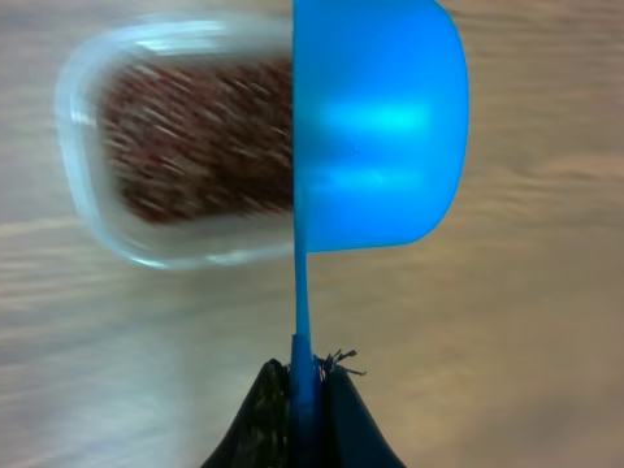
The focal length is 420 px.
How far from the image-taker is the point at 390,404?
37.4 centimetres

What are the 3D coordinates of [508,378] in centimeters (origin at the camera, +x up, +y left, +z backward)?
(-14.3, -19.4, -41.2)

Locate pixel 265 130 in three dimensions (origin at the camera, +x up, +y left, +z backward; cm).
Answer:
(6.2, 2.7, -25.1)

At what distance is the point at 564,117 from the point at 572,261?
13.8 cm

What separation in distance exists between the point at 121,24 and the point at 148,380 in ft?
0.77

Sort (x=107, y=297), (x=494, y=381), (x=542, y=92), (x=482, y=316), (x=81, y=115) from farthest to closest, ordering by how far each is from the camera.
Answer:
(x=494, y=381)
(x=482, y=316)
(x=542, y=92)
(x=107, y=297)
(x=81, y=115)

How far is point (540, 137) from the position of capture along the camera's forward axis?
352mm

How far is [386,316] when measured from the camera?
350 mm

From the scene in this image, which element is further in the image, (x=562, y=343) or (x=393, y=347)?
(x=562, y=343)

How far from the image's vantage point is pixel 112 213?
0.25 meters

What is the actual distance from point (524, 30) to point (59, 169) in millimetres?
347

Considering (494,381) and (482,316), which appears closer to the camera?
(482,316)

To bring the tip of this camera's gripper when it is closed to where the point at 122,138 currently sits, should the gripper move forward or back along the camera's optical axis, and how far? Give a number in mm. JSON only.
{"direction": "forward", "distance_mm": 128}

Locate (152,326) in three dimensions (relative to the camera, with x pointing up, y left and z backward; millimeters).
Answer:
(-64, 110, -292)

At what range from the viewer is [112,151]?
0.22 meters

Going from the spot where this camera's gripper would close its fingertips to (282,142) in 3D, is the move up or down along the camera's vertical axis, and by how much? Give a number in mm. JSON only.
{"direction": "up", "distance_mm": 90}

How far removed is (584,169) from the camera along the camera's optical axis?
37.6 cm

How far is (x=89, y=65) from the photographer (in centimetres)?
21.2

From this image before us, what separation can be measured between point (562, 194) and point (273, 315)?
0.913 ft

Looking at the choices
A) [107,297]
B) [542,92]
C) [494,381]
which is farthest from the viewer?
[494,381]

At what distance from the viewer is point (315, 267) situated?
31.9 centimetres

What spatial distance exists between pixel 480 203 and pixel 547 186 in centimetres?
7.2

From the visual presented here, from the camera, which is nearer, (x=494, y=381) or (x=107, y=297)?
(x=107, y=297)

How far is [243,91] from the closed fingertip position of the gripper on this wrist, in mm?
191

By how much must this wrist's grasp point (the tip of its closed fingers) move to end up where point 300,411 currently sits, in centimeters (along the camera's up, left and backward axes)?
(0.3, 0.3, 2.1)

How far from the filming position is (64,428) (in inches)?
11.44

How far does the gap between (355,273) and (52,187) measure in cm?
21.3
